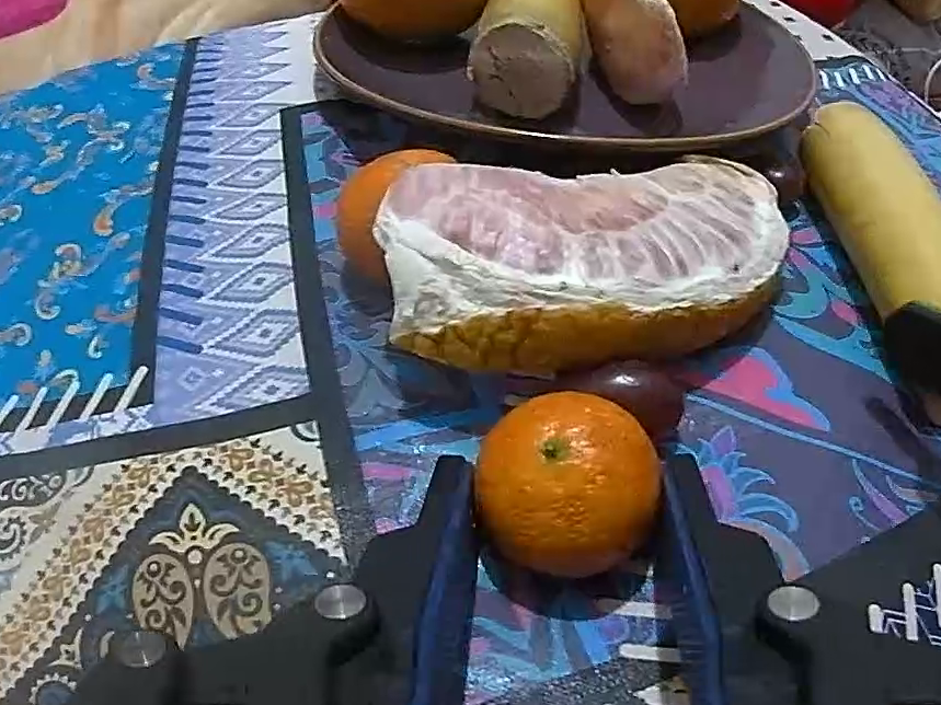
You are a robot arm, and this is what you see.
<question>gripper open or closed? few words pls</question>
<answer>partly open, jaws around a fruit</answer>
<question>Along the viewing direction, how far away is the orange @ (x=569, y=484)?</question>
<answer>Approximately 10.5 cm.</answer>
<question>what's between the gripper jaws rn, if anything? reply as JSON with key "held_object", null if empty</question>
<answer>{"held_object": "small orange citrus fruit"}</answer>
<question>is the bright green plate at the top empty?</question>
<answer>no, the plate is dark brown and has food on it</answer>
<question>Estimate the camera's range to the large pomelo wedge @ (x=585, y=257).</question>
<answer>Maybe 13.6 cm.</answer>
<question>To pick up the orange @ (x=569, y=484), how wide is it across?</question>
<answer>Something like 3.2 cm.</answer>
